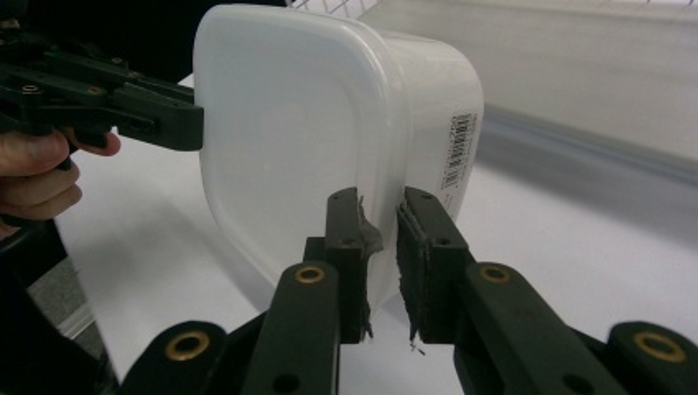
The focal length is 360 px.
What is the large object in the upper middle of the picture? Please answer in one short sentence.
It is a white plastic container with a lid, standing on its side.
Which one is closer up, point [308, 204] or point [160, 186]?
point [308, 204]
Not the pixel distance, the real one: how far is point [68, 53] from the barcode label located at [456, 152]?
about 20.9 cm
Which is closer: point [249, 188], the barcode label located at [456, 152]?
the barcode label located at [456, 152]
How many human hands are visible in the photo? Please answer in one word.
One
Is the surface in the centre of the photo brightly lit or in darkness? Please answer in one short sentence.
The surface in the centre of the photo is brightly lit.
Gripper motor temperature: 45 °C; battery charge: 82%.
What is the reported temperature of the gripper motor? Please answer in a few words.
45 °C
